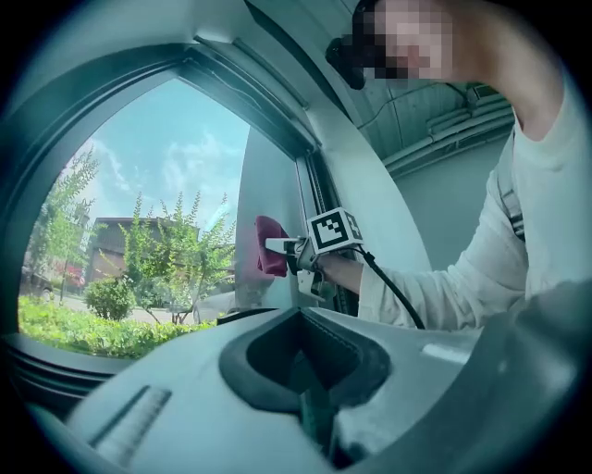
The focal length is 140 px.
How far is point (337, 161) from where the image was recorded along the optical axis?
613 mm

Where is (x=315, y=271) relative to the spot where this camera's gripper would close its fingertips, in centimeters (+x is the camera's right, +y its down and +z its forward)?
(2.6, 0.9, 13.5)

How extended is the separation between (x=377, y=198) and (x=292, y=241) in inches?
15.83

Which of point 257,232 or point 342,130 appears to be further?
point 342,130

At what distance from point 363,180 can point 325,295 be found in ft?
1.577

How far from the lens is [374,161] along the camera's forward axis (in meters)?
0.499

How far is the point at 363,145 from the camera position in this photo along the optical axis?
540 mm

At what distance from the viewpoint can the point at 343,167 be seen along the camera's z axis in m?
0.585

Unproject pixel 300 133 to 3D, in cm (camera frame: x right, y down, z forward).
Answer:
(1.6, -48.9, 57.2)

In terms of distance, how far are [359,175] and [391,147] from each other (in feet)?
6.461

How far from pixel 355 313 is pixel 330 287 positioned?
0.235m

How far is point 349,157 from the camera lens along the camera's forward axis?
0.576 meters

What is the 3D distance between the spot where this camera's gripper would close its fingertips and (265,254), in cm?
21.3

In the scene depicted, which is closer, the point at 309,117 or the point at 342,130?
the point at 342,130

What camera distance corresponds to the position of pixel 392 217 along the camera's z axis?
42.6 centimetres

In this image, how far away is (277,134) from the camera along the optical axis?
0.552m

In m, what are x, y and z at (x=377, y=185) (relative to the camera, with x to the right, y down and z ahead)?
(0.312, -0.198, 0.476)

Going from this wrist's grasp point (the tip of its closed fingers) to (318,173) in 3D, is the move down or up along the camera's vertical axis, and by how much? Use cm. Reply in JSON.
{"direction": "up", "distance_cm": 34.7}

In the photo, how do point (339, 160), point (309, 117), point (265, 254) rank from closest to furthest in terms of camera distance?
point (265, 254)
point (339, 160)
point (309, 117)

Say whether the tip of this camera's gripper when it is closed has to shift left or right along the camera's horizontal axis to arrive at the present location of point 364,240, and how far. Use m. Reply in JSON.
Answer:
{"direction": "right", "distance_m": 0.236}

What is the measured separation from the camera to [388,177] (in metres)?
0.455

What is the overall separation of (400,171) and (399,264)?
6.458 ft

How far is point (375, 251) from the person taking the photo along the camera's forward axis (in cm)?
44.1

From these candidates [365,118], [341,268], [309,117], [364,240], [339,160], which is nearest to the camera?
[341,268]

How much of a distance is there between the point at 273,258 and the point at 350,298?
0.953 feet

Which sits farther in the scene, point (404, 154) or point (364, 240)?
point (404, 154)

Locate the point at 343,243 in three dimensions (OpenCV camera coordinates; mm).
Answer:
(72, 9, 209)
